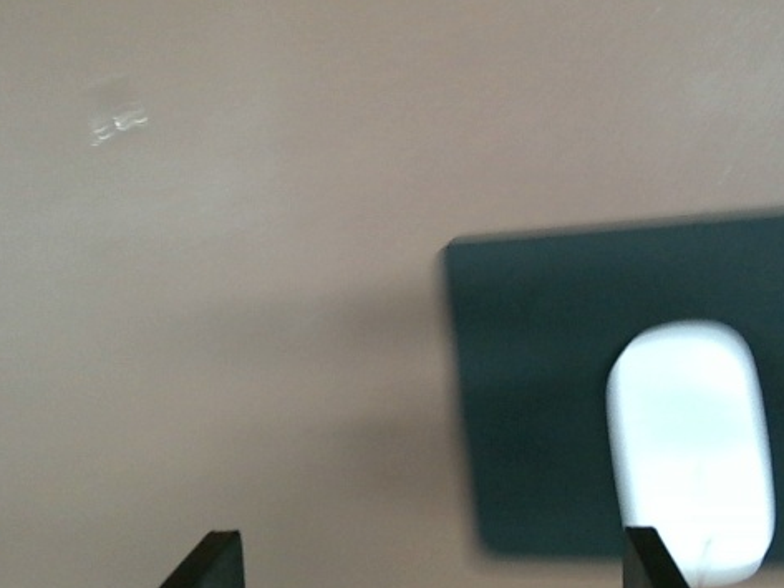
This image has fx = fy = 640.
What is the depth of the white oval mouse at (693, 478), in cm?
29.5
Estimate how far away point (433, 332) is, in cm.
30.8
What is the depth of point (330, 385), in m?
0.33
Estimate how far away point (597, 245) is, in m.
0.28
